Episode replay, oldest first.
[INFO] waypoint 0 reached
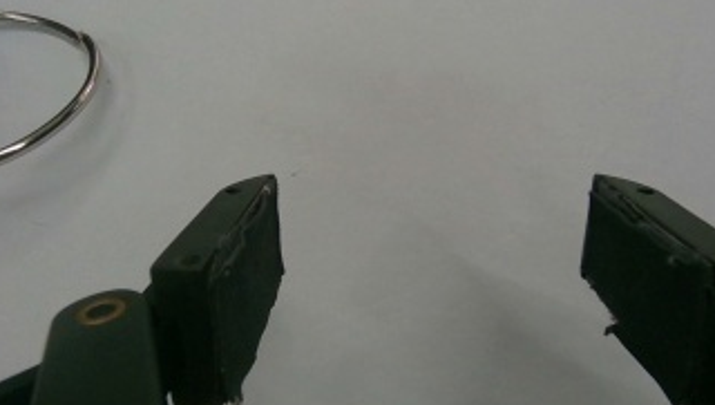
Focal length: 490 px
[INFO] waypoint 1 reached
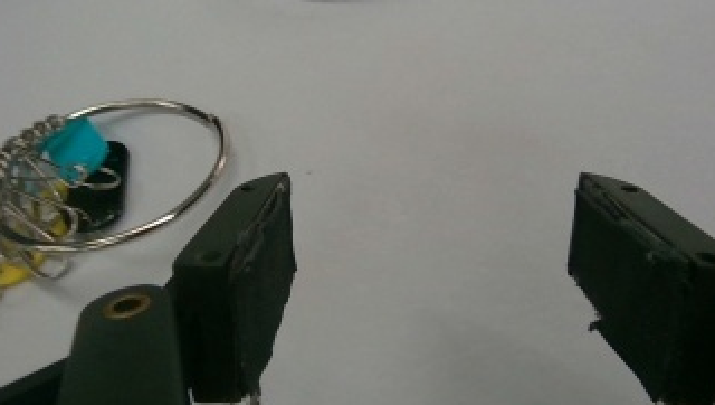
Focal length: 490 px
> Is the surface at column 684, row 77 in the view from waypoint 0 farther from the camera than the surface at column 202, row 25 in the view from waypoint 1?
Nope.
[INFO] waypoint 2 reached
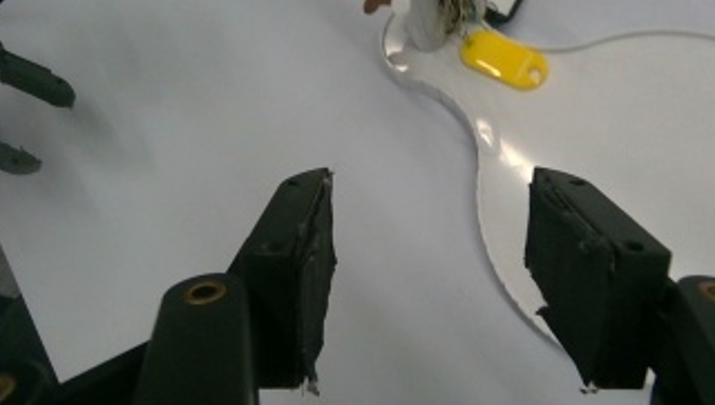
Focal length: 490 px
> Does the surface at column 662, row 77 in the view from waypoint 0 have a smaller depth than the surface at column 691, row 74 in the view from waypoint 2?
Yep.
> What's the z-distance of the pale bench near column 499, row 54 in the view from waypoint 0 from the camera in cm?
17.0 centimeters.
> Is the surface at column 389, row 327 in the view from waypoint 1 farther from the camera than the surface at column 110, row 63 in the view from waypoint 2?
Nope.
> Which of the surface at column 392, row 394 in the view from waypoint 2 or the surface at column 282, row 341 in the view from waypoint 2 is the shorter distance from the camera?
The surface at column 282, row 341 in the view from waypoint 2.
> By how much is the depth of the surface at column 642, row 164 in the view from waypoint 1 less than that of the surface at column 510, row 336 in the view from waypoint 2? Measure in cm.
6.8 centimeters.
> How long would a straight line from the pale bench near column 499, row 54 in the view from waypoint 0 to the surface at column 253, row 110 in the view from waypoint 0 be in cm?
8.9 centimeters.
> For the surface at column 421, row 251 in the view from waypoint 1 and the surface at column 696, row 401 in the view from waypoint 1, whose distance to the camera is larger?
The surface at column 421, row 251 in the view from waypoint 1.
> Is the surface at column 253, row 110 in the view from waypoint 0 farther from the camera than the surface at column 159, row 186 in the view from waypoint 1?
Nope.
